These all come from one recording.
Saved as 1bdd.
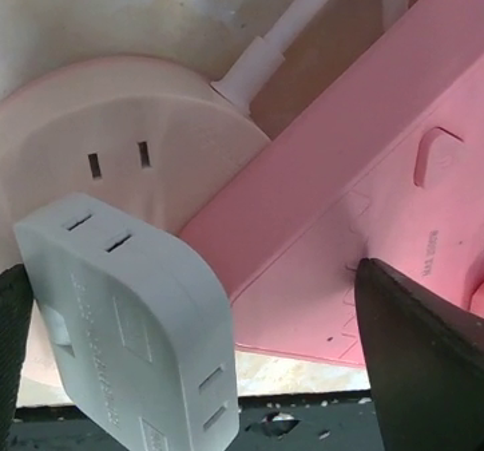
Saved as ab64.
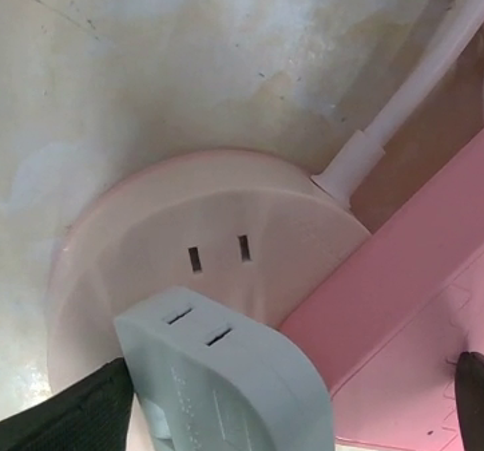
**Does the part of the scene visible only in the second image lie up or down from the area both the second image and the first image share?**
up

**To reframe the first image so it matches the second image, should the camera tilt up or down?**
up

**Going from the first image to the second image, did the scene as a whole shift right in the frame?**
yes

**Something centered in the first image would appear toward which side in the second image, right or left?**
right

